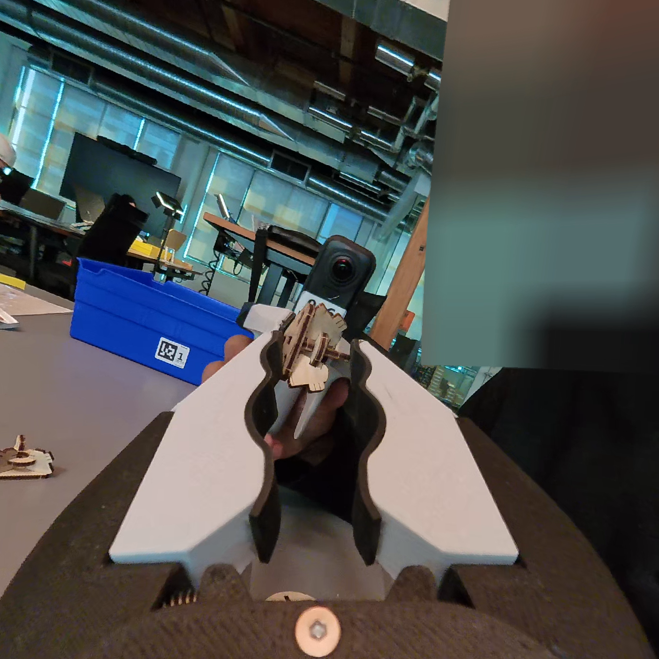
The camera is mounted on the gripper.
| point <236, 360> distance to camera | 0.11m |
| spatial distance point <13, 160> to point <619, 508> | 3.15m |
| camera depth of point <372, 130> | 4.54m |
